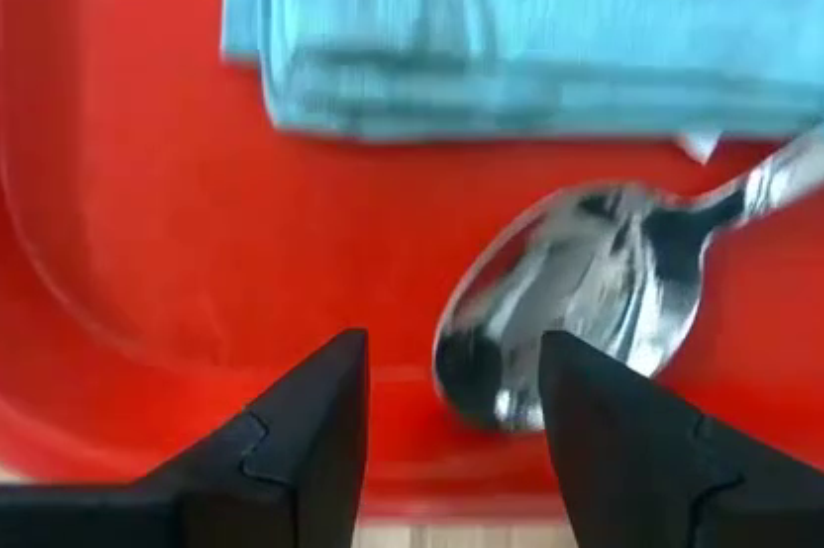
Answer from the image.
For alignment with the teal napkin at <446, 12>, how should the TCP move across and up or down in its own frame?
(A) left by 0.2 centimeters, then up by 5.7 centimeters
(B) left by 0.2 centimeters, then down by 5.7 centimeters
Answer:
A
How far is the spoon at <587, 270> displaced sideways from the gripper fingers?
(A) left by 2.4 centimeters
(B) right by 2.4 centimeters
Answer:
B
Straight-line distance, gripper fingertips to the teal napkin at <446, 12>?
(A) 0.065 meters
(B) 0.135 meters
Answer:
A
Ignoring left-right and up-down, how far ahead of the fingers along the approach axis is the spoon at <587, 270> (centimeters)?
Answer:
1.6 centimeters
